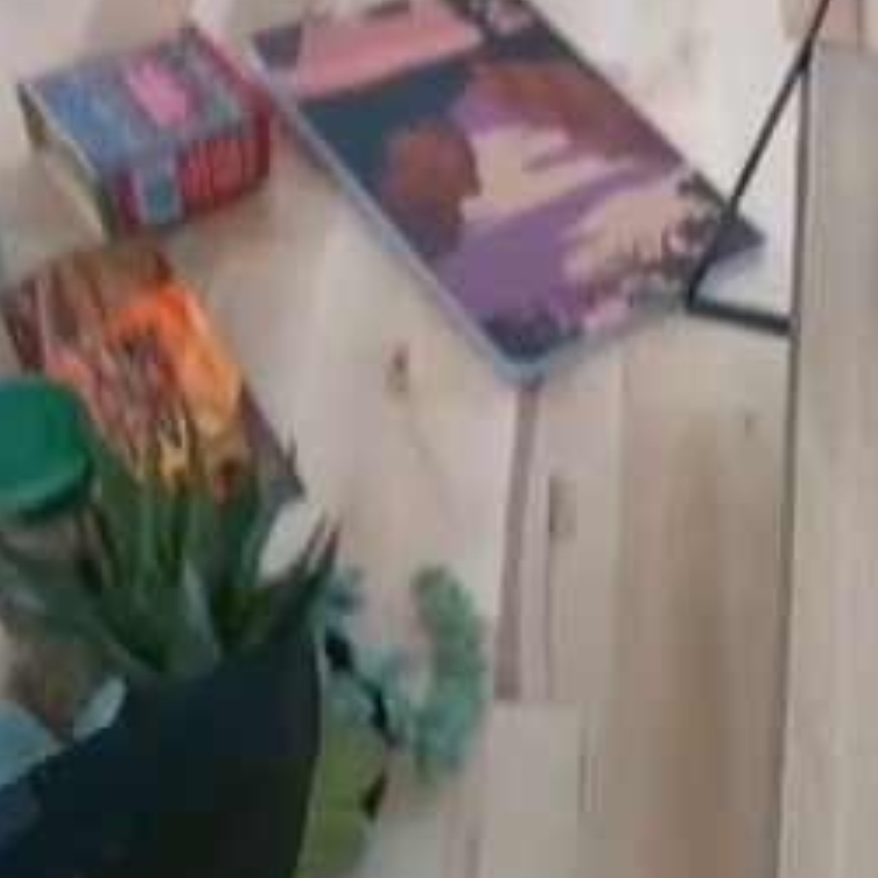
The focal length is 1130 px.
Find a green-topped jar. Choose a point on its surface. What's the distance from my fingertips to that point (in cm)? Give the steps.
Where the fingertips would meet: pixel (664, 690), depth ≈ 10.9 cm
Green-topped jar: pixel (8, 432), depth ≈ 30.8 cm
Ahead = object depth - fingertip depth = 30.8 - 10.9 = 19.9 cm
Right of the fingertips ≈ -16.0 cm
Down from the fingertips ≈ -3.7 cm
Distance = √(ahead² + right² + down²) = √(19.9² + (-16.0)² + (-3.7)²) = 25.8 cm
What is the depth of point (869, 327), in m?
0.331
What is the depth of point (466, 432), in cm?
46.2
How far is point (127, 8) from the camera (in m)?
0.544
